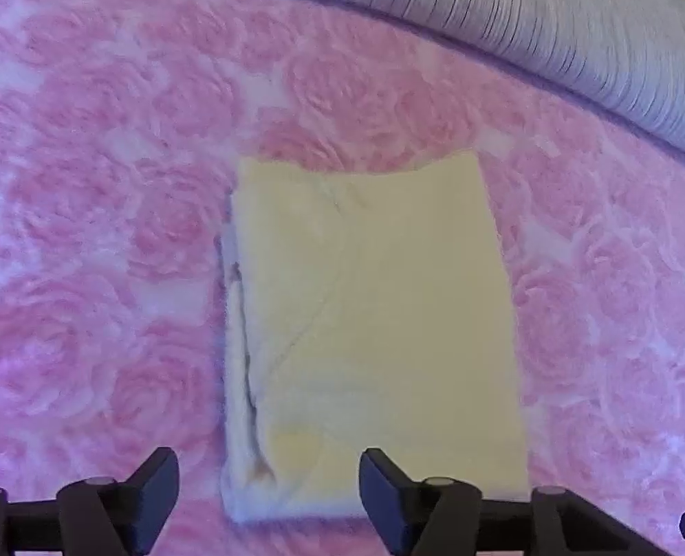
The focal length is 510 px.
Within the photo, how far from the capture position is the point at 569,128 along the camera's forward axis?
2.114ft

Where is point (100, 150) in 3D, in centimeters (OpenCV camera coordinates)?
(-22.2, -12.5, 43.4)

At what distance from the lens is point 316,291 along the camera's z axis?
39.4cm

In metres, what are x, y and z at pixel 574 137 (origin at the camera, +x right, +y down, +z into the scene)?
(0.322, -0.196, 0.638)

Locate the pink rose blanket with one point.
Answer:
(5,254)

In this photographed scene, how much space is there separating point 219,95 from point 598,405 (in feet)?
1.624

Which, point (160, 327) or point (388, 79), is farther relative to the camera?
point (388, 79)

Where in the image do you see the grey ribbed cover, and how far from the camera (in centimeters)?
(520, 14), 61.0 centimeters

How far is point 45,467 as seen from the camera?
0.292 metres

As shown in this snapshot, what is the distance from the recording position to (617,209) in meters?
0.598

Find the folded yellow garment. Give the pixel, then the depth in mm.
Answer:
(369, 337), 389 mm

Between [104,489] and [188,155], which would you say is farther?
[188,155]

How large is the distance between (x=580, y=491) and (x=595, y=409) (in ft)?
0.279

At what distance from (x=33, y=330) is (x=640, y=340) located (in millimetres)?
603

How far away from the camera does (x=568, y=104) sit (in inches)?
26.61

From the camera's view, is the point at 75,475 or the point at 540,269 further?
the point at 540,269

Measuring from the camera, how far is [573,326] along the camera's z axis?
0.491m

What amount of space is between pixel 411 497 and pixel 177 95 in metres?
0.488

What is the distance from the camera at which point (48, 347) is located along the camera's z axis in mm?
336

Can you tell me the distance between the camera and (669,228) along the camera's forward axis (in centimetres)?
62.4
